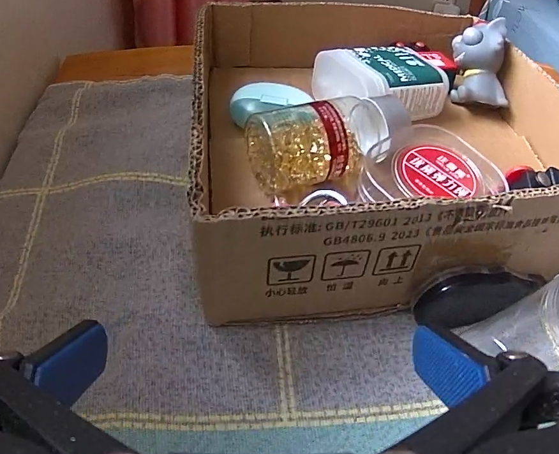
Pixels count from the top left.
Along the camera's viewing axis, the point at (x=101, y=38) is 57 centimetres out.
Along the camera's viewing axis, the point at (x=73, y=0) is 44 centimetres out.
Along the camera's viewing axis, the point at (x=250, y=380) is 21 centimetres out.
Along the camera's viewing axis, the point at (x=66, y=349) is 11 centimetres out.
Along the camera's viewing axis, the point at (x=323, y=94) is 33 centimetres out.
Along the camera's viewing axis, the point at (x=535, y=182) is 23 centimetres out.
